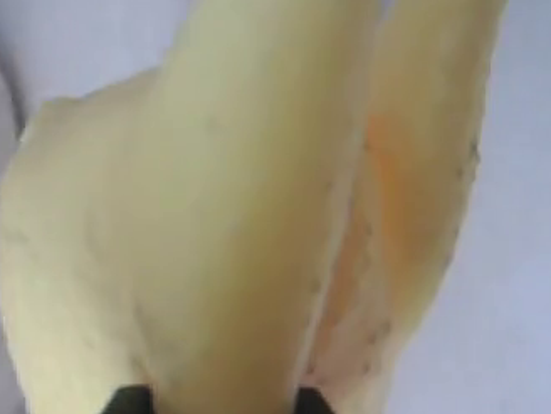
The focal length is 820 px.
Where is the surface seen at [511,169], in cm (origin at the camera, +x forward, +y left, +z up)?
(24.6, -6.8, 1.1)

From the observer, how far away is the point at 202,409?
4.06 inches

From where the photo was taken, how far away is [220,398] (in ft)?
0.354

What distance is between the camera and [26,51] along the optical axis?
1.022 ft

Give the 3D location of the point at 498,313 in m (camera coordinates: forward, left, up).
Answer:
(0.243, -0.064, -0.031)

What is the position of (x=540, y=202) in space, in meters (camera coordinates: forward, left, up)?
(0.243, -0.075, 0.001)

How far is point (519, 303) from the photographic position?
0.242m

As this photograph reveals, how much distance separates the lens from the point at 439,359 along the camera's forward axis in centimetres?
24.8

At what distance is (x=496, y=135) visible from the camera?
24.9 centimetres

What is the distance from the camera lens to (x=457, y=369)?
245mm

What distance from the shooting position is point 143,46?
292 mm

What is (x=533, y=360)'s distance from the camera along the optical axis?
0.239 metres
